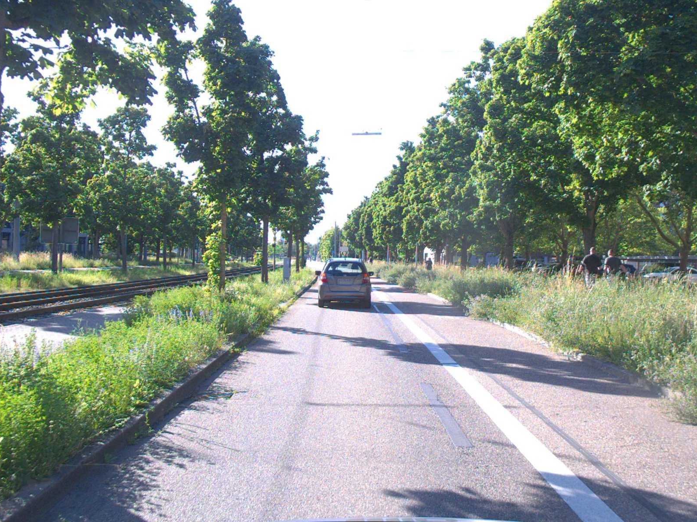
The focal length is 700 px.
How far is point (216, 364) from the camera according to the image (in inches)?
386

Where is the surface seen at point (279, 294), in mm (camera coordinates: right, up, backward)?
(-2312, -1074, -23526)

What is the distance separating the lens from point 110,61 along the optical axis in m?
8.54

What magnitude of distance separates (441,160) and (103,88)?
107 ft

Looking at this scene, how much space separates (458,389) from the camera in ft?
27.4

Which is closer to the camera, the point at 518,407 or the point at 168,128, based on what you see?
the point at 518,407

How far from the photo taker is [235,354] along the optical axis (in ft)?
36.8

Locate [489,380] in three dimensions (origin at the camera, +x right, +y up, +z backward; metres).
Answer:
(1.83, -1.48, -9.11)

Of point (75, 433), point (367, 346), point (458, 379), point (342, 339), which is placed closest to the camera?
point (75, 433)

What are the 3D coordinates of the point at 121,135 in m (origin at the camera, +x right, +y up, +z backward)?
(-14.72, 7.76, -45.86)

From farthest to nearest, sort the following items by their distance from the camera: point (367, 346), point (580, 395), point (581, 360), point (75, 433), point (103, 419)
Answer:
point (367, 346), point (581, 360), point (580, 395), point (103, 419), point (75, 433)

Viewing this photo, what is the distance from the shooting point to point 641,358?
8.58m

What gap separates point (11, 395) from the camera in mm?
5476

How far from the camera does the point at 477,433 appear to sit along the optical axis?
6307 mm

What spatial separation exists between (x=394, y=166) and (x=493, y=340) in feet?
216

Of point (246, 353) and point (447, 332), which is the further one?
point (447, 332)

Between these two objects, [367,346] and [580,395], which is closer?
[580,395]

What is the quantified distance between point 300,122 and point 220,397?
69.0ft

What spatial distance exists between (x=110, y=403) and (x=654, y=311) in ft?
26.8

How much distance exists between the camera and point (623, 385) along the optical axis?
28.5 ft

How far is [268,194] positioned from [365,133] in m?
11.3

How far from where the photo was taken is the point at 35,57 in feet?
20.4

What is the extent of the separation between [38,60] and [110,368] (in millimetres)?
2951
